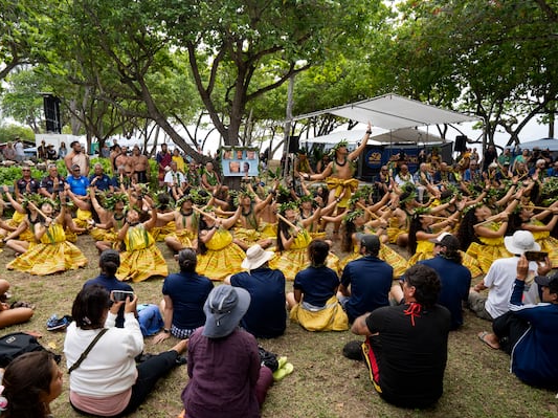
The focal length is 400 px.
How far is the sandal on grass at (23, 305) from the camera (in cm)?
524.4
